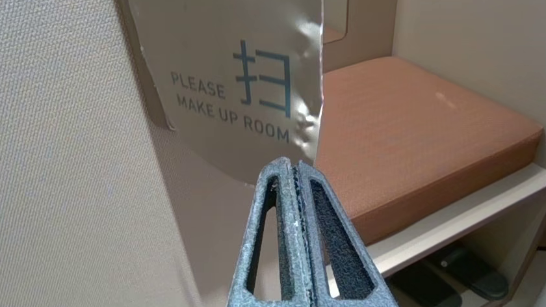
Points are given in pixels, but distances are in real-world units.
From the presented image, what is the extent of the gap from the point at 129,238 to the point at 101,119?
0.293 ft

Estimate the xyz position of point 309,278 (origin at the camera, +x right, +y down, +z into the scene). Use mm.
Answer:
(7, 25, 81)

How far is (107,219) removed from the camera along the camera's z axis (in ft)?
0.86

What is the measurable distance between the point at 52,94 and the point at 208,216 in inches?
5.41

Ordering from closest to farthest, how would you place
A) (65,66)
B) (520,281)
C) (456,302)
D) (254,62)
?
(254,62), (65,66), (456,302), (520,281)

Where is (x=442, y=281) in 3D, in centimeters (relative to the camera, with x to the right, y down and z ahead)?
(42.1, 32.1, 104.3)

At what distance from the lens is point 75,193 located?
241mm

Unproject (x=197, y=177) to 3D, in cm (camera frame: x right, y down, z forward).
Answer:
(-5.2, 1.7, 28.5)

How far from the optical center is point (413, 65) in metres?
1.07

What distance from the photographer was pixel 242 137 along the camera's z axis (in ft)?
0.59

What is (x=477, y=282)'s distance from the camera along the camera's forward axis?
1.04 metres

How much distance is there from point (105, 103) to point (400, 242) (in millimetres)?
613

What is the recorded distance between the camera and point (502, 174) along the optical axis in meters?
0.83

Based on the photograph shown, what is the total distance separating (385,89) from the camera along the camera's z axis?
97.6 cm

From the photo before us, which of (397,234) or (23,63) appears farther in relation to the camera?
(397,234)

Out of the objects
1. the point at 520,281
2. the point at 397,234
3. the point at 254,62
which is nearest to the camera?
the point at 254,62

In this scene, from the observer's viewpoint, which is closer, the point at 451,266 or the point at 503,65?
the point at 503,65

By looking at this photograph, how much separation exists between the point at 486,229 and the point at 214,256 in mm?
928

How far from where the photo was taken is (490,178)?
81.8 cm

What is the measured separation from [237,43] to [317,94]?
1.36 inches

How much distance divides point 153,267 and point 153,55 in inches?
6.61

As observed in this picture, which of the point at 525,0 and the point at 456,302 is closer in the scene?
the point at 525,0

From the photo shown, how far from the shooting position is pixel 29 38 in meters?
0.20
